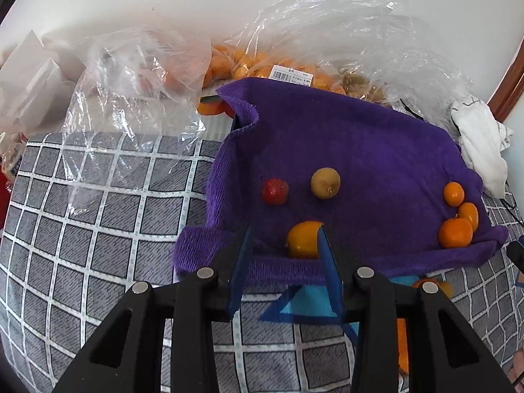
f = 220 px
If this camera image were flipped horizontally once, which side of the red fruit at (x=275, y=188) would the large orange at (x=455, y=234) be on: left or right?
left

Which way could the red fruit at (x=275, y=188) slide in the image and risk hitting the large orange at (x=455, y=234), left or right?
right

